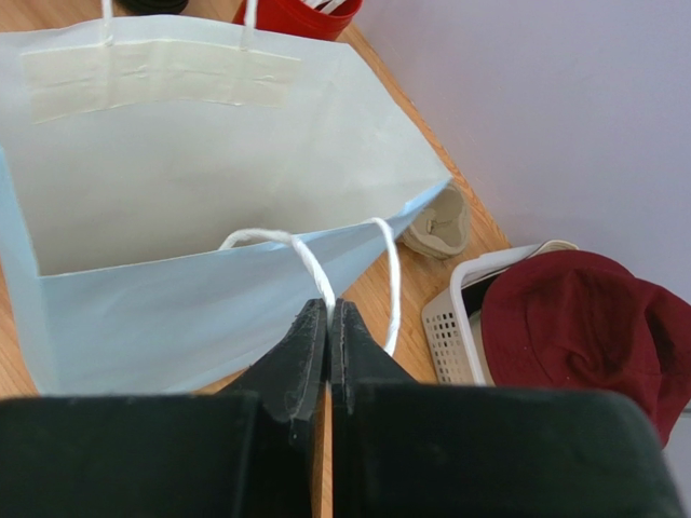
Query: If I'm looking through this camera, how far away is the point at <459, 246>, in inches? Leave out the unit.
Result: 23.1
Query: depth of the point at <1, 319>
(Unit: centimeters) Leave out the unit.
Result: 36.7
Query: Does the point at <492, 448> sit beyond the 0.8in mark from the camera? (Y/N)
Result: Y
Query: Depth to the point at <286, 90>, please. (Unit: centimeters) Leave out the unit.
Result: 30.6
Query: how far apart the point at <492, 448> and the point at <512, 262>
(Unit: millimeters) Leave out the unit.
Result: 571
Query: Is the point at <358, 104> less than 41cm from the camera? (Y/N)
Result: Y
